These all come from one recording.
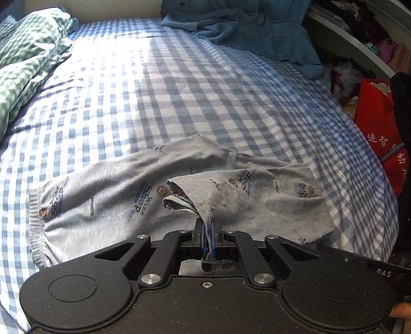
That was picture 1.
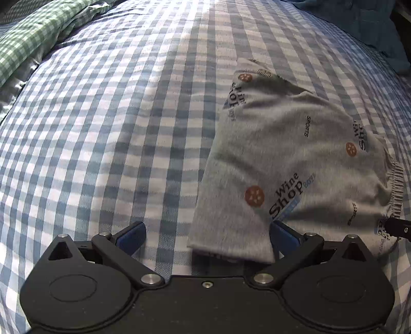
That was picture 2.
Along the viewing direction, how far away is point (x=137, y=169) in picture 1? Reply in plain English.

The depth at point (x=137, y=169) in picture 1 is 268 millimeters.

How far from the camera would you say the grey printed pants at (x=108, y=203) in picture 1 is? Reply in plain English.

The grey printed pants at (x=108, y=203) in picture 1 lies at roughly 236 millimeters from the camera.

